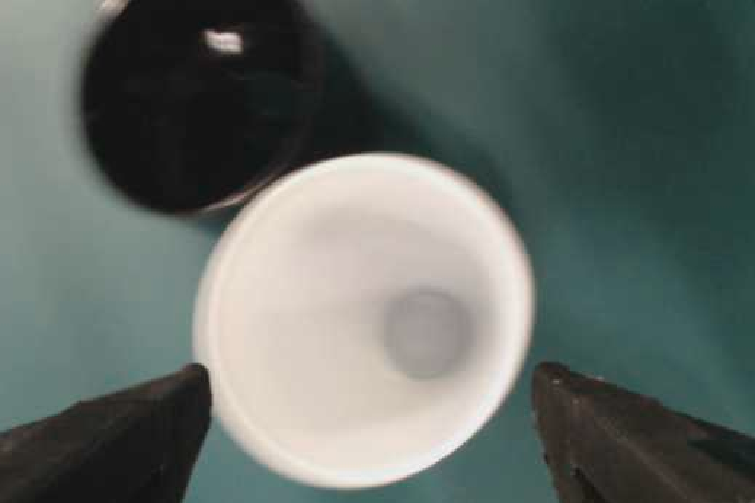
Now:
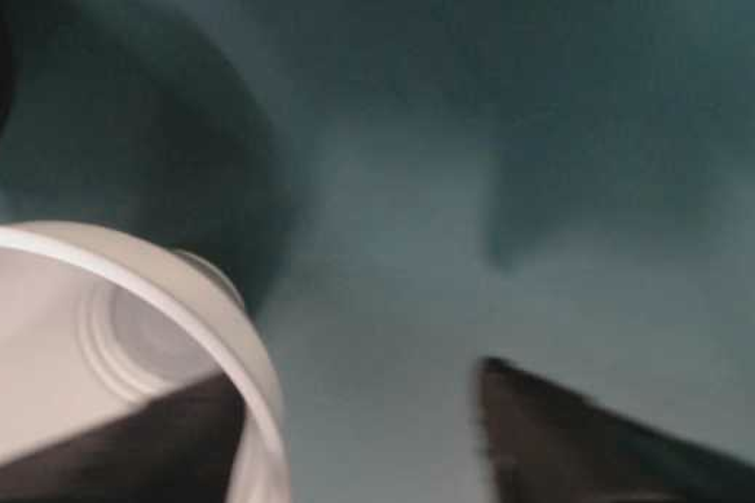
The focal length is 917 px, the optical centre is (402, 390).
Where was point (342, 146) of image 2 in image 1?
[536, 216]
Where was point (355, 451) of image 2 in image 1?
[511, 435]
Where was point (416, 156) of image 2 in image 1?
[584, 226]
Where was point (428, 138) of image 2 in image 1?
[594, 214]
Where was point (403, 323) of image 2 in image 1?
[560, 341]
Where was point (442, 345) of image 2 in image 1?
[586, 360]
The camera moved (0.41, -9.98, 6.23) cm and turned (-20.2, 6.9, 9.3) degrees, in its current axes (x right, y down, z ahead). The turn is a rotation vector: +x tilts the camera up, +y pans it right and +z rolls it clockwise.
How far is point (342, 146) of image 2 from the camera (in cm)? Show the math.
In image 1: (536, 216)
Lens distortion: small
Corrected for the turn = (536, 216) rotated by (20.2, -6.9, -9.3) degrees = (373, -169)
Parallax in y = -169 - 146 = -315 px
Pixels from centre = -169 - 390 = -559 px
Depth = (focal length * move down - pixels from centre * move ahead) / parallax = (917 * (-9.98) - (-559) * 6.23) / (-315) = (-9151.66 - (-3482.57)) / (-315) = -5669.09 / (-315) = 18.0 cm
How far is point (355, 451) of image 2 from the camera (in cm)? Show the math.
In image 1: (511, 435)
Lens distortion: small
Corrected for the turn = (511, 435) rotated by (20.2, -6.9, -9.3) degrees = (381, 95)
Parallax in y = 95 - 451 = -356 px
Pixels from centre = 95 - 390 = -295 px
Depth = (focal length * move down - pixels from centre * move ahead) / parallax = (917 * (-9.98) - (-295) * 6.23) / (-356) = (-9151.66 - (-1837.85)) / (-356) = -7313.81 / (-356) = 20.5 cm
